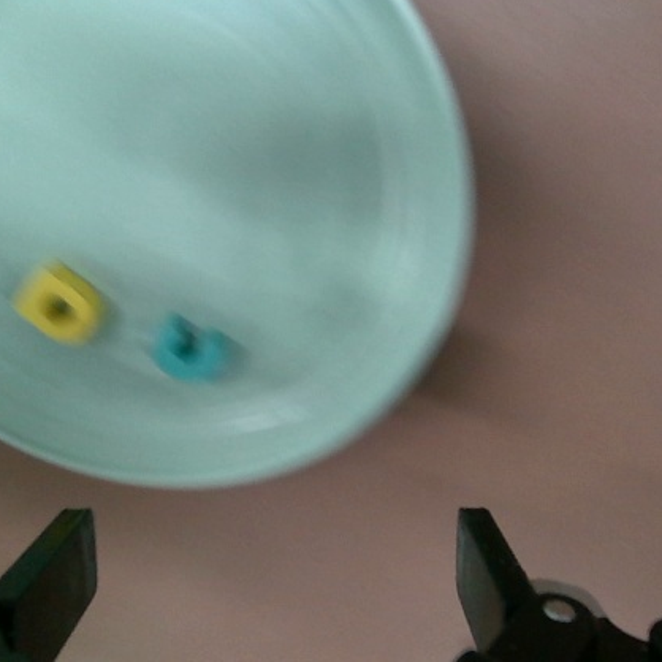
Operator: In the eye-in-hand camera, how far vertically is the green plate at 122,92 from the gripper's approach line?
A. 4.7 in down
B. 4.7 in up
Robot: B. 4.7 in up
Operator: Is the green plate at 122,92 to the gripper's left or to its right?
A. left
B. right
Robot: A. left
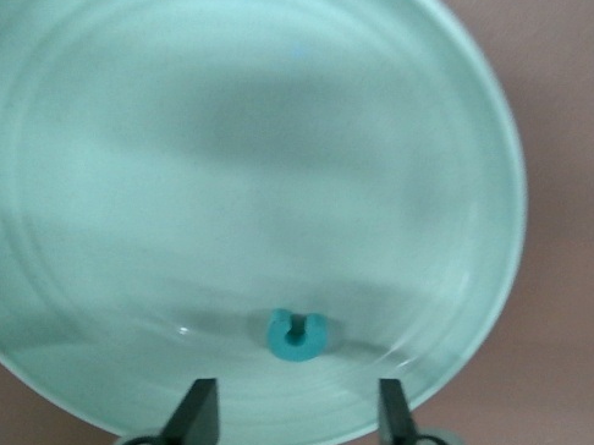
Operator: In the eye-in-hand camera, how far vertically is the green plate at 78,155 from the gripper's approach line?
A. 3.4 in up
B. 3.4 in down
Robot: A. 3.4 in up
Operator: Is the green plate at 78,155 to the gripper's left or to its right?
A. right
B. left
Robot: B. left
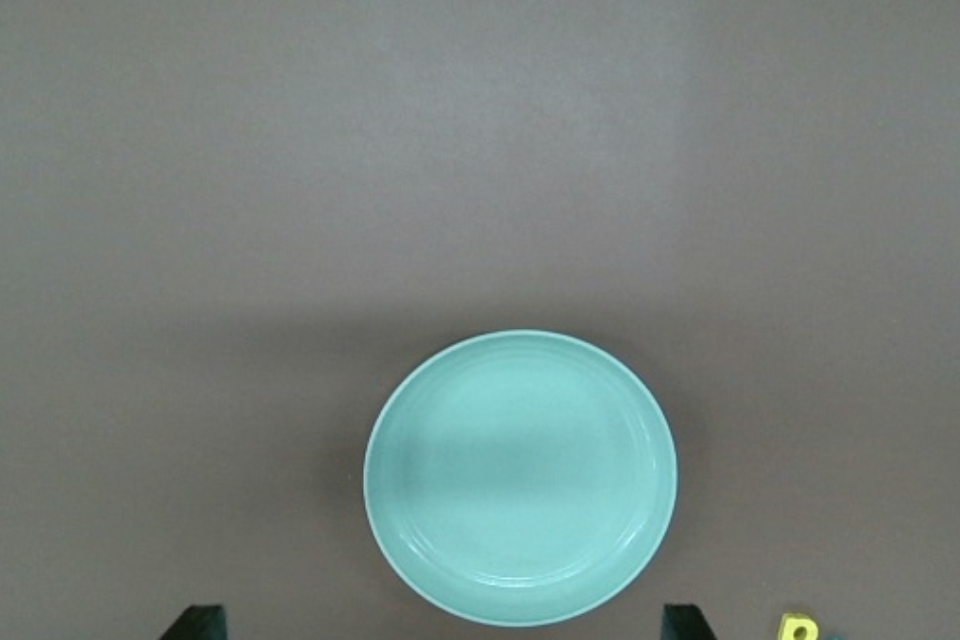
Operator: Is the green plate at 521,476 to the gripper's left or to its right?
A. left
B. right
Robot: B. right
